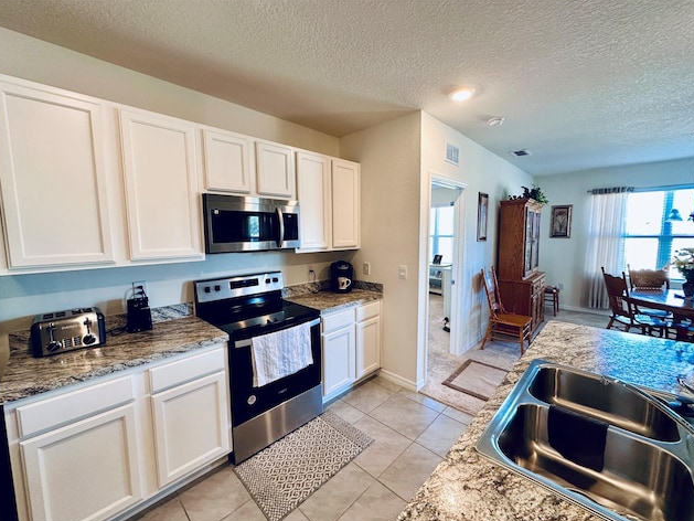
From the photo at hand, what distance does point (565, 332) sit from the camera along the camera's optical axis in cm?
184

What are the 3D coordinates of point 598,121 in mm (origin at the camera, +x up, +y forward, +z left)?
(1378, 2883, -2503)

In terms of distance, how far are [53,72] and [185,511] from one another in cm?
268

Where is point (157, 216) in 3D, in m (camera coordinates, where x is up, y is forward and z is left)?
(0.28, 1.81, 1.21)

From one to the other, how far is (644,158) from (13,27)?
6958mm

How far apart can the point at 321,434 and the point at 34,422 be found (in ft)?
5.47

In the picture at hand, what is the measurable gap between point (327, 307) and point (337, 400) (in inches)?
36.9

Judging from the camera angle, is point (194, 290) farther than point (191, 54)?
Yes

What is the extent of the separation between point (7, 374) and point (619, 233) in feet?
24.1

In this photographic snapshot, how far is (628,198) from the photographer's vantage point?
16.2ft

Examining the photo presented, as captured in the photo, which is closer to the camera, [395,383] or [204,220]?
[204,220]

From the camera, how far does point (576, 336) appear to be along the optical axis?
1779mm

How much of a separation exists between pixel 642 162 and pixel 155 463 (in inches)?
284

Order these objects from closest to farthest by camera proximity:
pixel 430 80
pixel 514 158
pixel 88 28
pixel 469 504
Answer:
pixel 469 504 < pixel 88 28 < pixel 430 80 < pixel 514 158

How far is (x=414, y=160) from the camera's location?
2638 mm

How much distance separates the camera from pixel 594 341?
168 cm

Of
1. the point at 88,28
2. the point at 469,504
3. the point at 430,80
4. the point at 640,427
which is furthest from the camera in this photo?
the point at 430,80

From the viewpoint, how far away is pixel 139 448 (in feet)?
5.02

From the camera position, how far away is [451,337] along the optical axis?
144 inches

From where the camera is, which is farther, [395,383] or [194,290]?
[395,383]

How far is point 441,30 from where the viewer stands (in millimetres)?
1551

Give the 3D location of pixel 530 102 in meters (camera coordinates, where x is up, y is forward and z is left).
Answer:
(1.33, 2.42, -1.53)

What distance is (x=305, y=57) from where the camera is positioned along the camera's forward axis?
5.88 feet
